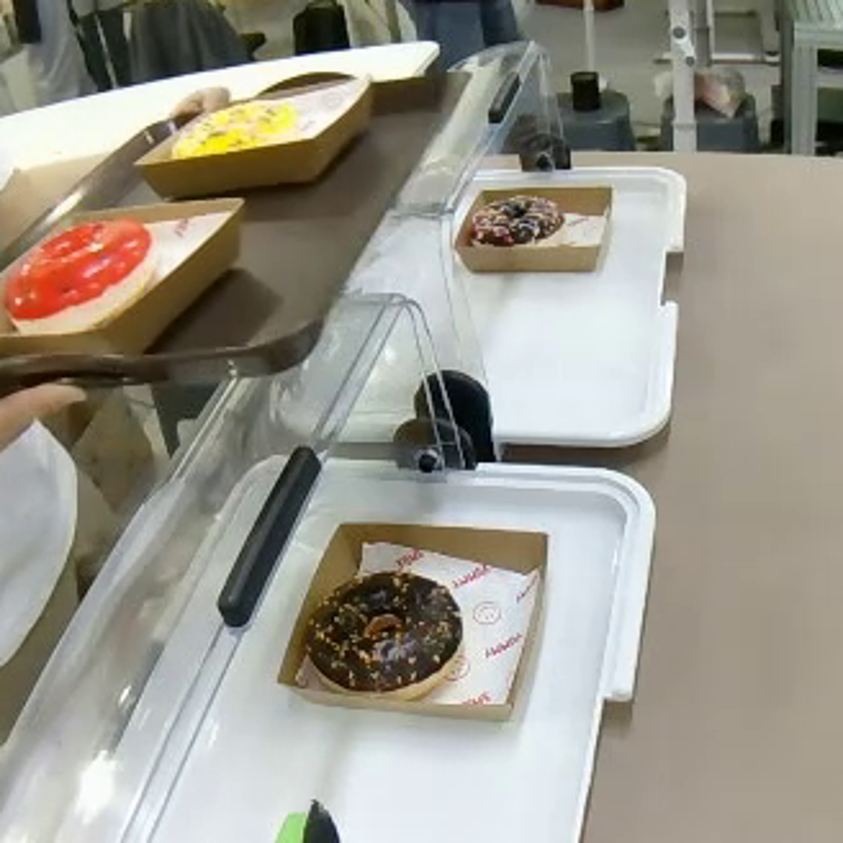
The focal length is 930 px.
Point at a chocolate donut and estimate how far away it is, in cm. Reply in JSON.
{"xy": [386, 638], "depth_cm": 54.5}
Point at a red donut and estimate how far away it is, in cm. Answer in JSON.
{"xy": [65, 278], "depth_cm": 42.2}
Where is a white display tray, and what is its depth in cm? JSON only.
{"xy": [458, 813], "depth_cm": 48.0}
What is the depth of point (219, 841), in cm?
48.0
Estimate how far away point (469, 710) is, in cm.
50.5
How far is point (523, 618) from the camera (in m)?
0.565
